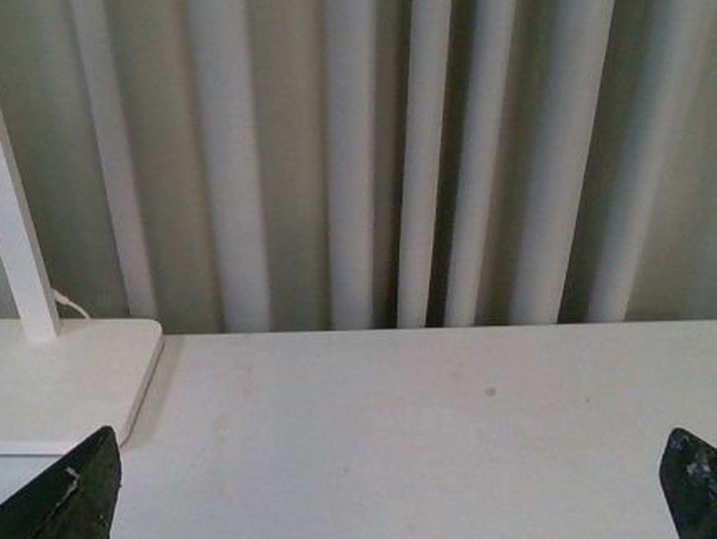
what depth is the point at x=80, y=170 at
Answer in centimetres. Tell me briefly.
The point at x=80, y=170 appears at a camera distance of 58.4 cm.
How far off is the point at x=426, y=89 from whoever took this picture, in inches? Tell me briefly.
The point at x=426, y=89 has a depth from the camera of 20.8 in.
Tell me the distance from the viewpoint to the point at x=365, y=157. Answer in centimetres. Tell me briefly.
The point at x=365, y=157 sits 56.2 cm from the camera.
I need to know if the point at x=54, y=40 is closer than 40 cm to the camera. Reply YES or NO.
NO
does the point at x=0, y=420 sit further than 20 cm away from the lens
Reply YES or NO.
YES
